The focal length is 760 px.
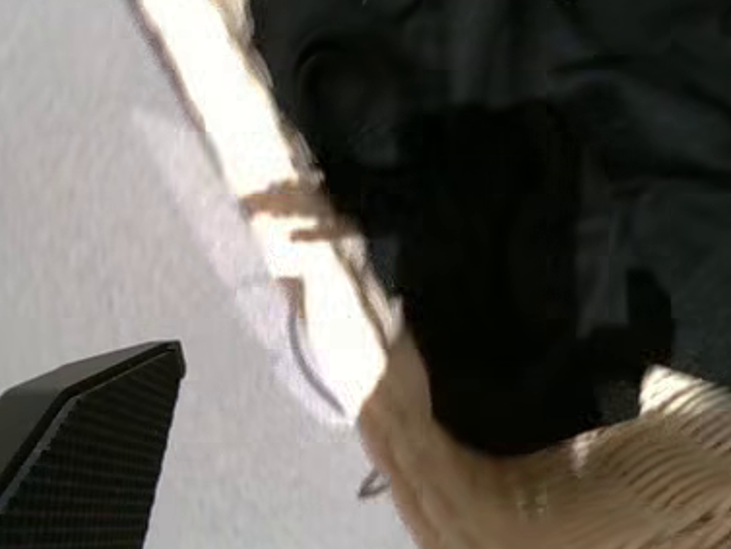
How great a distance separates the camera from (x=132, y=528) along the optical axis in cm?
9.8

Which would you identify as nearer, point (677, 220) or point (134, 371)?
point (134, 371)

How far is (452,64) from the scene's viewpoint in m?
0.211

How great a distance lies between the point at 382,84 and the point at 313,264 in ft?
0.194

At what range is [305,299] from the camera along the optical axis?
209 mm

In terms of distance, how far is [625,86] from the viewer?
0.643 ft

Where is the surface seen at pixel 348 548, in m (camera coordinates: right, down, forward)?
(-0.014, 0.226, 0.622)

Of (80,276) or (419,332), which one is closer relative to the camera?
(419,332)

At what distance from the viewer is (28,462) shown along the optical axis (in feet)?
0.251

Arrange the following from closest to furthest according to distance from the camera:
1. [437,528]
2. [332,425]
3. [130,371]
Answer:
[130,371]
[437,528]
[332,425]

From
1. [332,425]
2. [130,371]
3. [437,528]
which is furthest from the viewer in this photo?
[332,425]

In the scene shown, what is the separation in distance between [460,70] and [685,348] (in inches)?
4.51

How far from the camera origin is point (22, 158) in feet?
2.212

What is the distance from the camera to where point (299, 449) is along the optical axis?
2.065 ft

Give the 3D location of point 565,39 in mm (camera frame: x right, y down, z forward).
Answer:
(53, -62, 199)

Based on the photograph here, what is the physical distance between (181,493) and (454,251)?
0.495 meters

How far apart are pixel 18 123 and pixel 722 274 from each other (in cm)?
61.6

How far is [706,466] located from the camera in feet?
0.706

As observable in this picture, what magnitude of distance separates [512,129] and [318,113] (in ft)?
0.192

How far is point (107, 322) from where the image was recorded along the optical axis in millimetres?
660

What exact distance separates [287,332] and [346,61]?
0.426m

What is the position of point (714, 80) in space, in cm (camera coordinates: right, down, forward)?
(8.9, -4.9, 18.8)

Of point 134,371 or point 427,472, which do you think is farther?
point 427,472
